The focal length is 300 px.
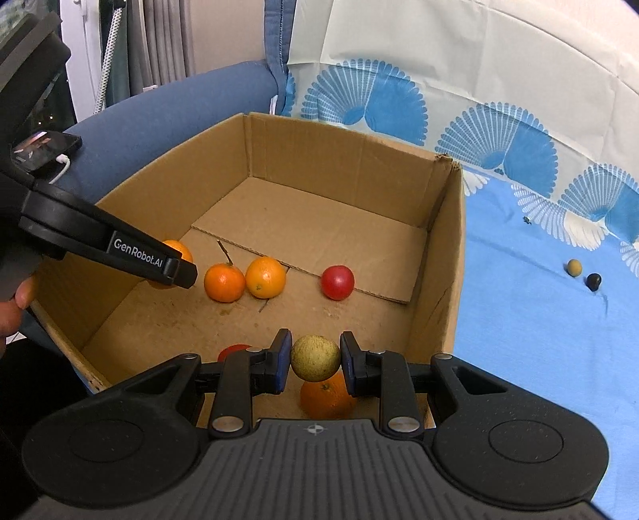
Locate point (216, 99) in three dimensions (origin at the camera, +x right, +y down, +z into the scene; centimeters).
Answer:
(-16.9, -28.1, 42.5)

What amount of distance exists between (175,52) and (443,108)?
0.841 metres

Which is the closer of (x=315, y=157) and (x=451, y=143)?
(x=315, y=157)

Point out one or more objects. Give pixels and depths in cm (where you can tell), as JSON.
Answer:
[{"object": "red fruit", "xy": [336, 282], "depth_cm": 26.8}, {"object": "box", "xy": [446, 280]}, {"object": "tangerine", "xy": [223, 282], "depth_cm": 25.4}, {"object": "small yellow-green fruit", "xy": [315, 357], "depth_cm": 12.2}, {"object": "orange", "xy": [326, 397], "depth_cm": 18.1}]

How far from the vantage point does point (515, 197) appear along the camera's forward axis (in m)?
0.461

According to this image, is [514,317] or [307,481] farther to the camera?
[514,317]

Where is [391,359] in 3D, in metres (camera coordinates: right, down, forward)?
(0.025, 0.030, 0.093)

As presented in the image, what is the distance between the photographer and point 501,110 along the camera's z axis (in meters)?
0.438

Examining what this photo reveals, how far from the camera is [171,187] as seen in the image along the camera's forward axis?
286 mm

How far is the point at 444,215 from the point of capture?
0.283 meters

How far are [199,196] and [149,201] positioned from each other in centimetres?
7.8

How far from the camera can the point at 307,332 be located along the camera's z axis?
25.5 centimetres

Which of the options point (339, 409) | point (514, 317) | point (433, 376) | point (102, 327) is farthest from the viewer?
point (514, 317)

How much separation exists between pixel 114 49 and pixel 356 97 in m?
0.629

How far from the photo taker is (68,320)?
0.193 meters

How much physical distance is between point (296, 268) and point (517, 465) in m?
0.277

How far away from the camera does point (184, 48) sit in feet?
2.416

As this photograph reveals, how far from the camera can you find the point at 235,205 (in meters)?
0.369
